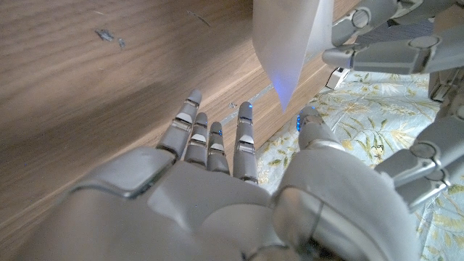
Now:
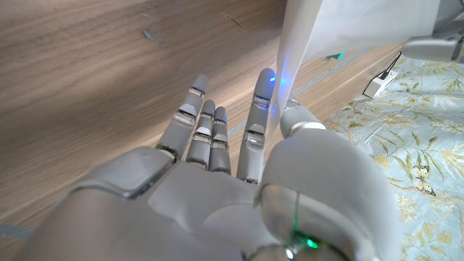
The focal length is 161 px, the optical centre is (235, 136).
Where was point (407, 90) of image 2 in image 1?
[361, 80]
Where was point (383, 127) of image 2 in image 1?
[345, 115]
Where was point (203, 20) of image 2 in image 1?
[168, 19]
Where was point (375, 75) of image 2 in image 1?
[334, 69]
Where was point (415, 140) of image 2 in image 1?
[370, 123]
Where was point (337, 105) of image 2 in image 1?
[305, 98]
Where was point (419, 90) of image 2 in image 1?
[369, 79]
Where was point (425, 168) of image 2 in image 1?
[380, 147]
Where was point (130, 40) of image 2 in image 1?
[83, 42]
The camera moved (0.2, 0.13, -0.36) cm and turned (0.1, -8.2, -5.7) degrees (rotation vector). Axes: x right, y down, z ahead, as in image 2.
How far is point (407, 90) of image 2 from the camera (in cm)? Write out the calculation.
Same point in image 1: (361, 80)
Lens distortion: small, but non-square pixels can throw off triangulation
Estimated depth ≈ 72.1 cm
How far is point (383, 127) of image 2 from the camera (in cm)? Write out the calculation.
Same point in image 1: (345, 115)
Lens distortion: small
With the camera's turn undone = (345, 115) rotated by (-0.1, 8.2, 5.7) degrees = (385, 126)
Parallax in x = 385 - 383 = 2 px, too small to triangulate
Estimated depth ≈ 58.9 cm
